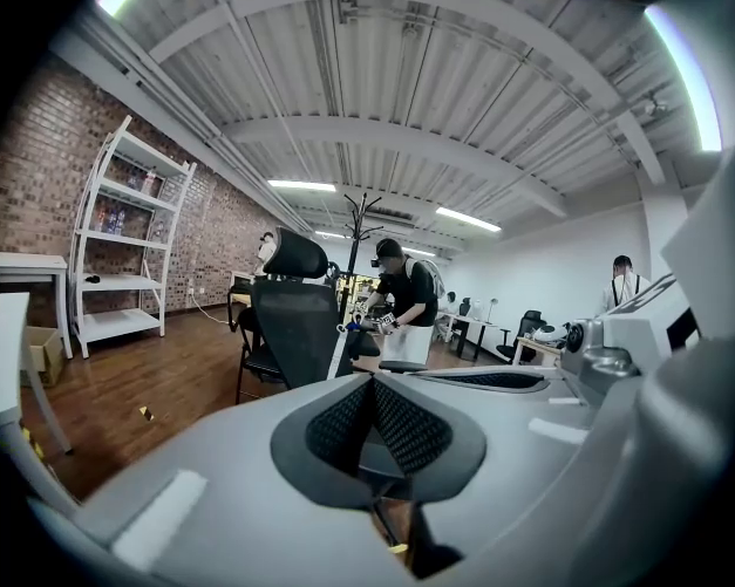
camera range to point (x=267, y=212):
11.9 feet.
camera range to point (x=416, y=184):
9.1 feet.
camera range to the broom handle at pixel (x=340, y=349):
1.6 feet.
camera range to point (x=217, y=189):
6.8 feet.
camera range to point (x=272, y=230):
13.2 feet.
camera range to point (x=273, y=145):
6.9 feet.
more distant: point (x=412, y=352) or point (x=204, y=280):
Point (x=204, y=280).
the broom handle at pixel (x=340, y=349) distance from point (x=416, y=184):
10.6 feet.
